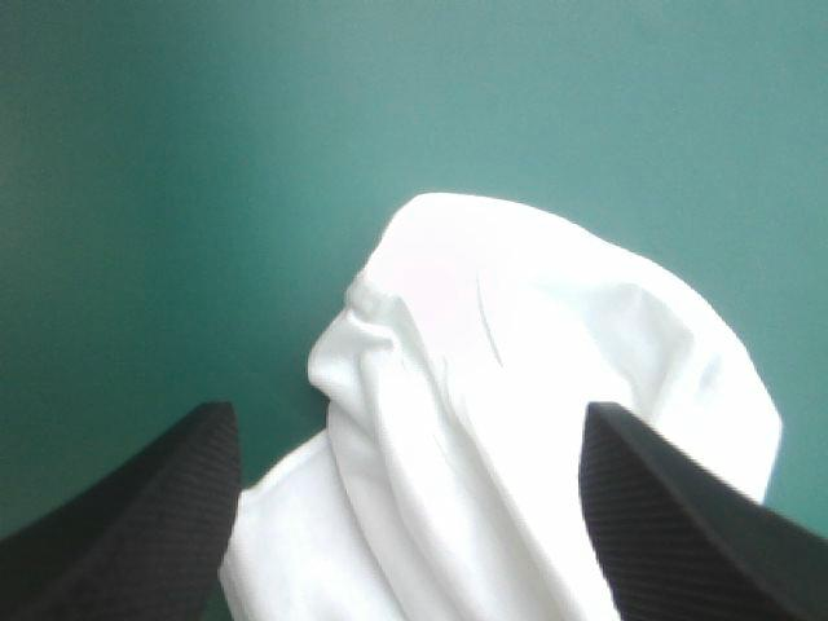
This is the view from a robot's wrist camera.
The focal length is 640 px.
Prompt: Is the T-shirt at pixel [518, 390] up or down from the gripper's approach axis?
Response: down

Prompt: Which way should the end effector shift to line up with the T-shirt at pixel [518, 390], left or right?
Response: right

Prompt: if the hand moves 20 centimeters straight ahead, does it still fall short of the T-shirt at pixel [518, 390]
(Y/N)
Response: N

